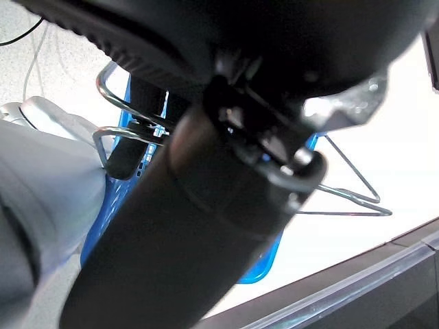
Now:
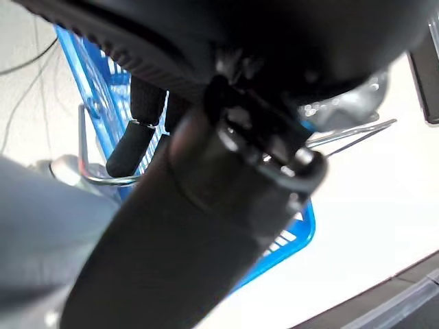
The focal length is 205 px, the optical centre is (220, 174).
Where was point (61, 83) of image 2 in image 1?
[54, 50]
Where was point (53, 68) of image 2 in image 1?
[45, 34]
